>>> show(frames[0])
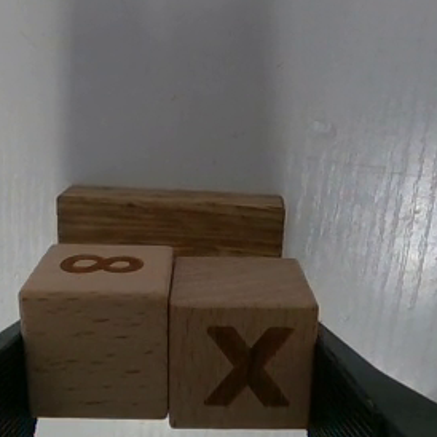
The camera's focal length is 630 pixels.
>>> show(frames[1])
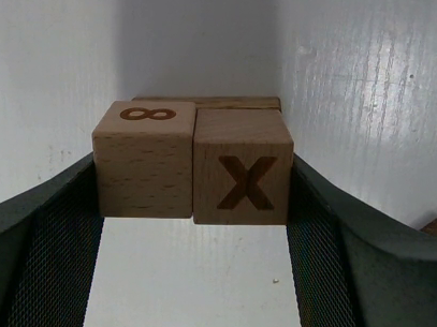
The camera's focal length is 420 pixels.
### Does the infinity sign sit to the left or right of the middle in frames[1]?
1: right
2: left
2

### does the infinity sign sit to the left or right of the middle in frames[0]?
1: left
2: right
1

